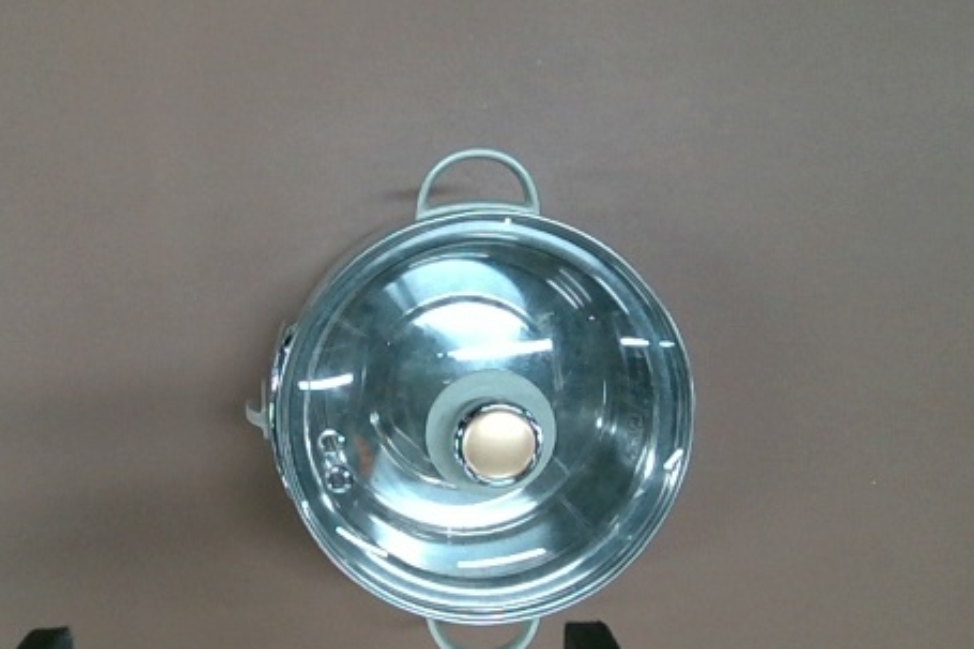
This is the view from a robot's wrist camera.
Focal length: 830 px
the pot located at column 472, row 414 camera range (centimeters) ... 43.1
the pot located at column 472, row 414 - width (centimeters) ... 24.3
